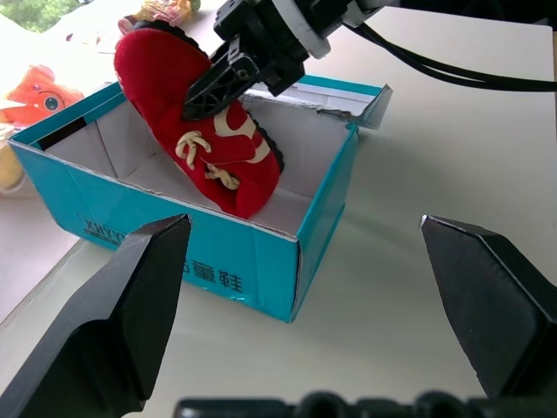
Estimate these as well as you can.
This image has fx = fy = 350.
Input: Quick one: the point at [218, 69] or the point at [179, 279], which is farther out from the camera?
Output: point at [218, 69]
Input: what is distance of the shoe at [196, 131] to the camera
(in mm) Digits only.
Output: 249
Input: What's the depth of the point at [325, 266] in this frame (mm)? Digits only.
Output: 267
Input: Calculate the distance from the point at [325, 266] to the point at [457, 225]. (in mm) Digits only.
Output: 185
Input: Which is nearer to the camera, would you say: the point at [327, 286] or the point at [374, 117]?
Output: point at [327, 286]
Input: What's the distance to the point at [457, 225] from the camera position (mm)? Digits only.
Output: 86
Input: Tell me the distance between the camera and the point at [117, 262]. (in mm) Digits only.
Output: 71
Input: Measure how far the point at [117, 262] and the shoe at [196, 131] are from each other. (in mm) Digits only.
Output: 193
